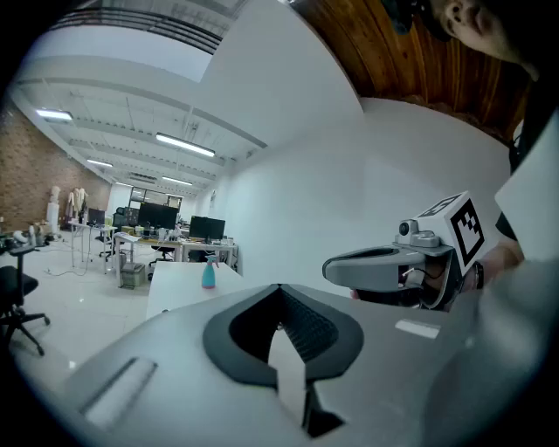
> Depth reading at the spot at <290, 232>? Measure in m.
about 1.58 m
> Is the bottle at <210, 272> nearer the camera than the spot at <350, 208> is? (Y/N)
Y
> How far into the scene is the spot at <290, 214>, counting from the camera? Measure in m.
about 1.62 m
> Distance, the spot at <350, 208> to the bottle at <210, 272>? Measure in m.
about 1.21 m
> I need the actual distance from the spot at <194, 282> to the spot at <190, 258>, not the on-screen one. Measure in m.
about 1.80 m
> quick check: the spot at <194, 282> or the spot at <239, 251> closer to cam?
the spot at <194, 282>
